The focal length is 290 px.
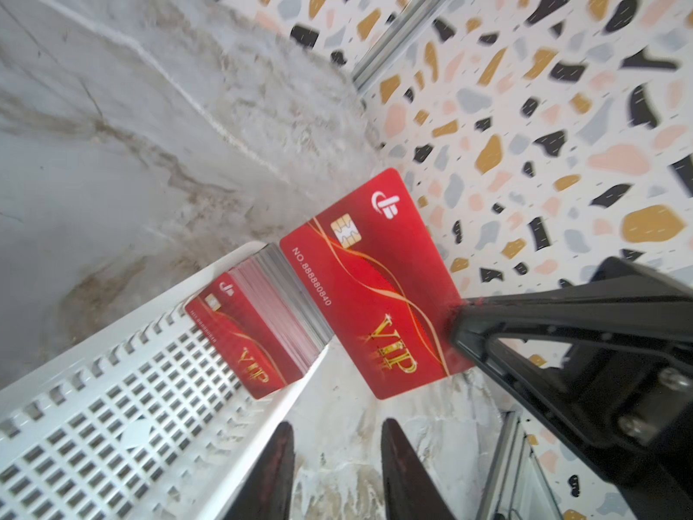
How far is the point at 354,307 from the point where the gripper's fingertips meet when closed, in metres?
0.04

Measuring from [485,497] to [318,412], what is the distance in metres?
0.31

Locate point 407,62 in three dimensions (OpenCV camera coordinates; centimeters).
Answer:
(11.7, -36.0, 58.6)

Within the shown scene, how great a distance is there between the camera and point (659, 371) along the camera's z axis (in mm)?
98

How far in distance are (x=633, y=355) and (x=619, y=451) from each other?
33 mm

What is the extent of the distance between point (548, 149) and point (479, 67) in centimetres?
17.6

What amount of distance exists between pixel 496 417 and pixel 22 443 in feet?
1.93

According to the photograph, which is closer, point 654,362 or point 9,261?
point 654,362

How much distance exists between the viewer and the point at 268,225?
0.969ft

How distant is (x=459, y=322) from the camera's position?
114 millimetres

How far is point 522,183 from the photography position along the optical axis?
517 millimetres

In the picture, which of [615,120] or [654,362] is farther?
[615,120]

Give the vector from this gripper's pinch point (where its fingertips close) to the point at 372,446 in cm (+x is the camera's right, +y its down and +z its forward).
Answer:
(2.8, 12.3, 19.6)

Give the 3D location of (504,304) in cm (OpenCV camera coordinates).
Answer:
(6.0, 1.6, 11.2)

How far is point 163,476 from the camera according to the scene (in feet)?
0.55

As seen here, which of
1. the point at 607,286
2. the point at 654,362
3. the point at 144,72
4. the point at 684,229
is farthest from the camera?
the point at 684,229

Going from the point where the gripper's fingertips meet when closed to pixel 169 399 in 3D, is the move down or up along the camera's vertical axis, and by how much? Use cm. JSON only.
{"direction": "down", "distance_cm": 3.0}

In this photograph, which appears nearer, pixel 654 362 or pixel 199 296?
pixel 654 362

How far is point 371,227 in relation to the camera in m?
0.11

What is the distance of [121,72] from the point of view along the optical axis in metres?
0.24

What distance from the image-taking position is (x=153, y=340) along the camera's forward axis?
186mm

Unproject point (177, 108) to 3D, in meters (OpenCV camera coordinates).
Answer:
(-0.156, -0.130, 0.269)

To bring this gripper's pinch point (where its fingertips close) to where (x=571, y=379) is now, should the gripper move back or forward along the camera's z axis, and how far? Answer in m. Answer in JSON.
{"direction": "forward", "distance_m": 0.031}

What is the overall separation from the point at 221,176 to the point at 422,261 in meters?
0.23

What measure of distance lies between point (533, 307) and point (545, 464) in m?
0.65

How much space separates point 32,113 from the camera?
186mm

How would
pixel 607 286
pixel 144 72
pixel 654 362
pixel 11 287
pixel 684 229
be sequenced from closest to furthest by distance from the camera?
pixel 654 362
pixel 607 286
pixel 11 287
pixel 144 72
pixel 684 229
